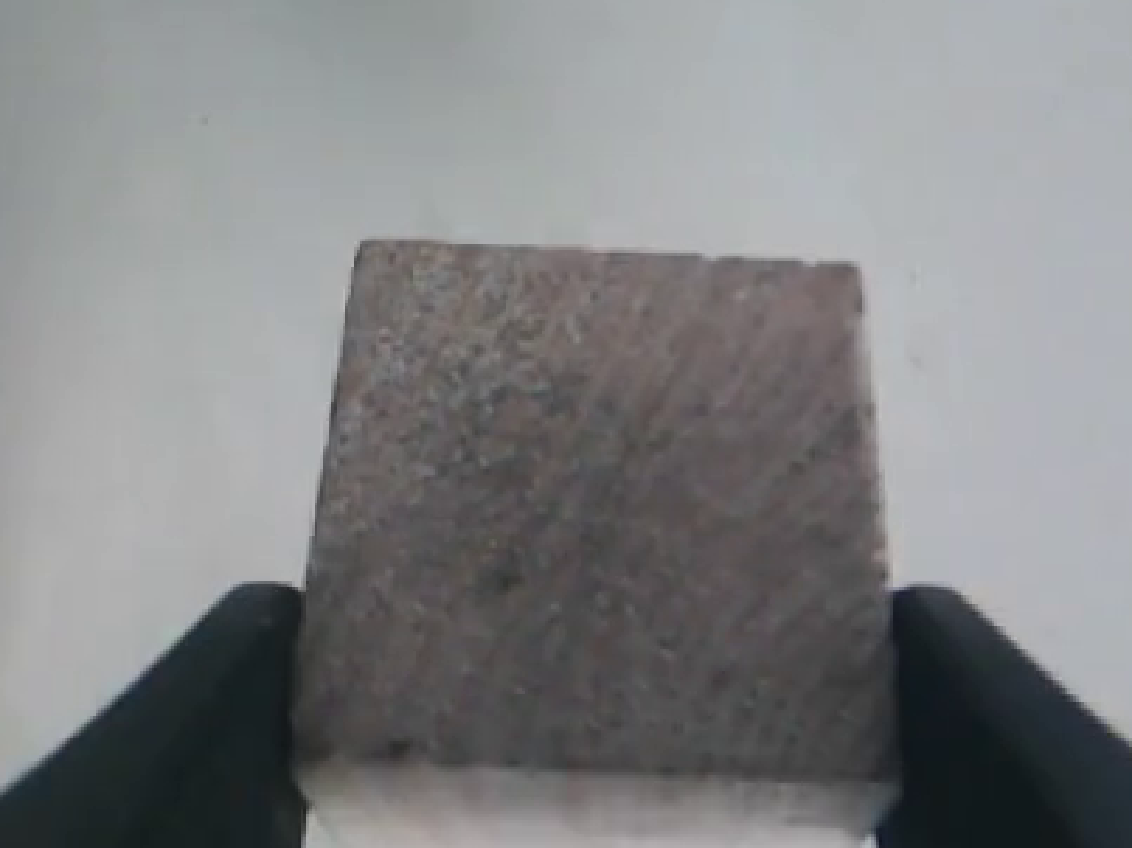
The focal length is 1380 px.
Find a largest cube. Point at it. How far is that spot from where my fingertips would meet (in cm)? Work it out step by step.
Where the fingertips would meet: pixel (579, 670), depth ~ 12.0 cm
Largest cube: pixel (599, 616), depth ~ 10.6 cm
Forward = object depth - fingertip depth = 10.6 - 12.0 = -1.4 cm
Right of the fingertips ~ 0.2 cm
Down from the fingertips ~ -0.8 cm
Total distance = sqrt(forward**2 + right**2 + down**2) = sqrt((-1.4)**2 + 0.2**2 + (-0.8)**2) = 1.6 cm
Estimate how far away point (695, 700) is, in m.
0.099
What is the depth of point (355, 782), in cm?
10.4
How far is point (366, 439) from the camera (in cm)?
11.4
